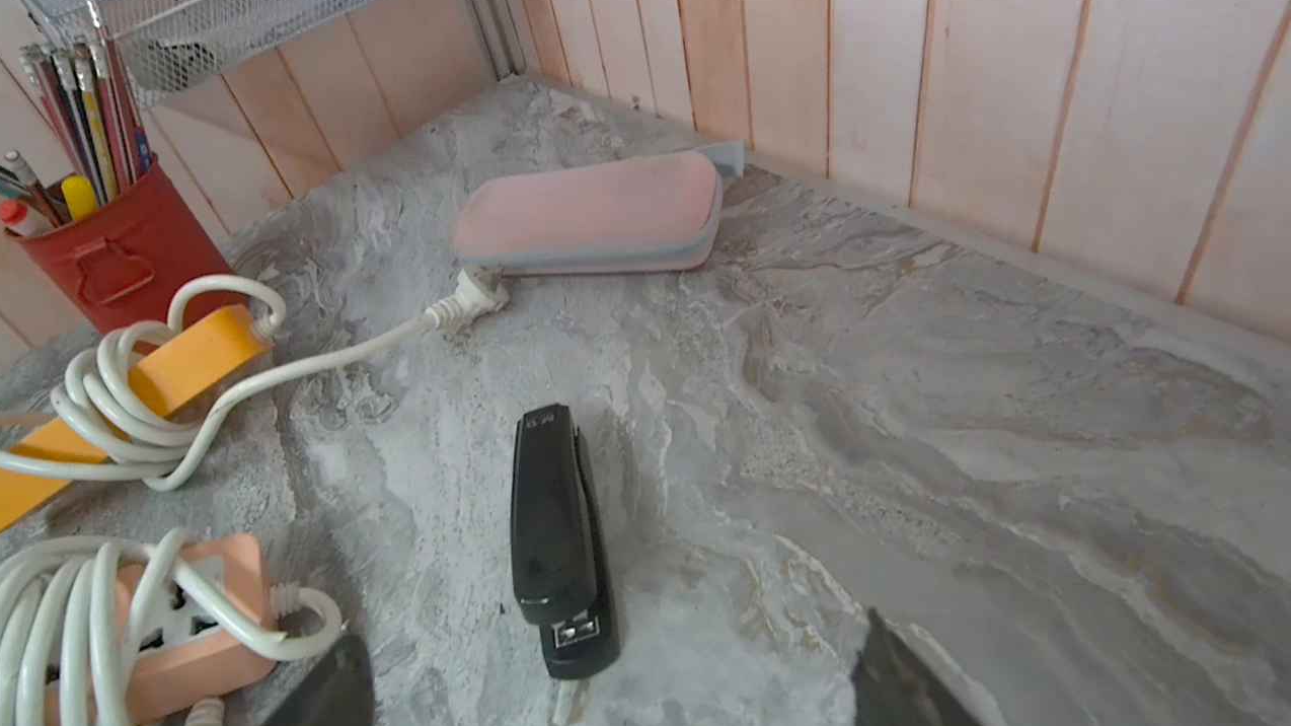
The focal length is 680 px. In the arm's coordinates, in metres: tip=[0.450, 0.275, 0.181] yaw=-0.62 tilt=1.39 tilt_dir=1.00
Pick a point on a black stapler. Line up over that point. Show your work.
Black stapler: pixel (560, 538)
Spot straight below the gripper: below the picture
Gap right in the picture: about -0.051 m
Gap up in the picture: about 0.101 m
Picture right, in the arm's axes = (cos(yaw), sin(yaw)) = (cos(-0.62), sin(-0.62)) = (0.814, -0.581)
Picture up, in the arm's axes = (-sin(yaw), cos(yaw)) = (0.581, 0.814)
Move = gap right * picture right + gap up * picture up = -0.051 * (0.814, -0.581) + 0.101 * (0.581, 0.814) = (0.017, 0.112) m
Goal = tip + move = (0.450, 0.275) + (0.017, 0.112) = (0.467, 0.387) m
Distance to move = sqrt(0.017^2 + 0.112^2) = 0.113 m
Already lined up (within 0.02 m)? 0.113 >= 0.02, so no
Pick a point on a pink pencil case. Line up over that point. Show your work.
Pink pencil case: pixel (591, 217)
Spot straight below the gripper: below the picture
Gap right in the picture: about -0.049 m
Gap up in the picture: about 0.309 m
Picture right, in the arm's axes = (cos(yaw), sin(yaw)) = (cos(-0.62), sin(-0.62)) = (0.814, -0.581)
Picture up, in the arm's axes = (-sin(yaw), cos(yaw)) = (0.581, 0.814)
Move = gap right * picture right + gap up * picture up = -0.049 * (0.814, -0.581) + 0.309 * (0.581, 0.814) = (0.140, 0.280) m
Goal = tip + move = (0.450, 0.275) + (0.140, 0.280) = (0.590, 0.555) m
Distance to move = sqrt(0.140^2 + 0.280^2) = 0.313 m
Already lined up (within 0.02 m)? 0.313 >= 0.02, so no
